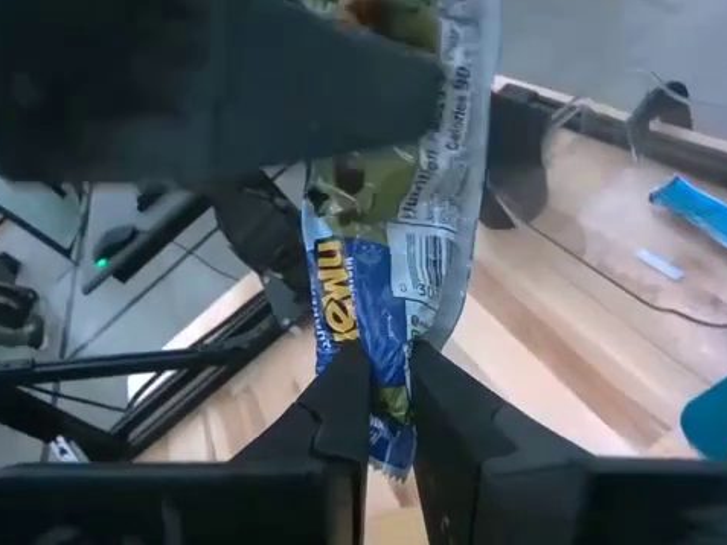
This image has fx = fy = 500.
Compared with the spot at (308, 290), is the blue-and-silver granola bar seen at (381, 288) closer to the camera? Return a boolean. true
